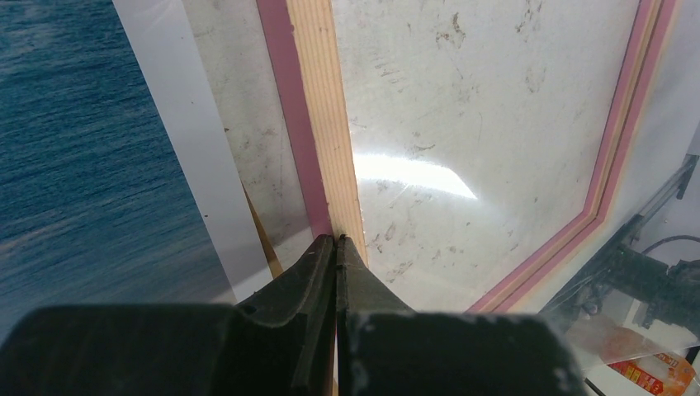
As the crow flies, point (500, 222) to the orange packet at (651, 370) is 30.8 inches.
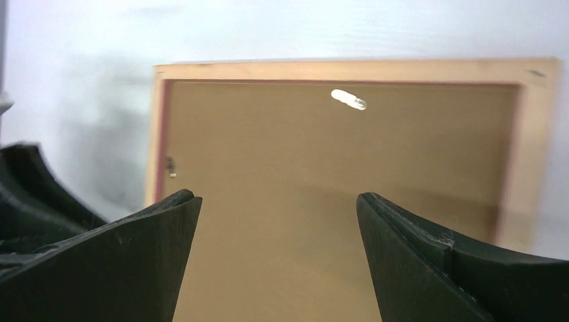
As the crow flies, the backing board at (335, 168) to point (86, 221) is 10.3 inches.
